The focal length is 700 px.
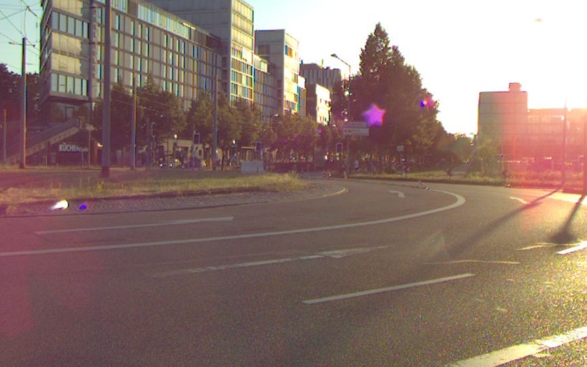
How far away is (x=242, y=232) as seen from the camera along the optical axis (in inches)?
468

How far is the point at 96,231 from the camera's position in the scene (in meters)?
11.4

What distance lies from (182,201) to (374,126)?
183 feet

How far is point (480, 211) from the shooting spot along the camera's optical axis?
60.3ft

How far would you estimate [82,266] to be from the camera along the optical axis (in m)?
8.46

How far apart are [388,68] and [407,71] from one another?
6.94ft

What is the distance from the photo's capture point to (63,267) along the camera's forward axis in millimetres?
8421

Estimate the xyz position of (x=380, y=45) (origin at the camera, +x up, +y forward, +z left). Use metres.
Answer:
(13.80, 73.28, -8.99)

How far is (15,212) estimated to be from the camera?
13.4 meters

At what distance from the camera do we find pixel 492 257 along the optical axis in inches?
412

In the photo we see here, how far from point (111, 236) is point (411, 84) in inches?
2511

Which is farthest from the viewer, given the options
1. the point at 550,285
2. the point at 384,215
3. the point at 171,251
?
the point at 384,215

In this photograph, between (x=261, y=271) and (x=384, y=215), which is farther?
(x=384, y=215)

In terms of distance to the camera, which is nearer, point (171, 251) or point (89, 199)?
point (171, 251)

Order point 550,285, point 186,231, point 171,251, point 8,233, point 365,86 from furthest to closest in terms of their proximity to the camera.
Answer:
point 365,86 → point 186,231 → point 8,233 → point 171,251 → point 550,285

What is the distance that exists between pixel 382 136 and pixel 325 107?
7519 mm

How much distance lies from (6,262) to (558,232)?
10.1 m

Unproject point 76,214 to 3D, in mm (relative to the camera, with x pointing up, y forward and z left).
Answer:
(-604, 13772, 4317)

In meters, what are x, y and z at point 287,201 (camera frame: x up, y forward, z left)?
(-0.44, 19.07, 0.20)

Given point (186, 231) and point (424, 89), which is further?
point (424, 89)

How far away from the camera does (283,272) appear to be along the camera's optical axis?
8.53m

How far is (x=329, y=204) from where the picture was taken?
18267 mm

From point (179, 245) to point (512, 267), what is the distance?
463 centimetres
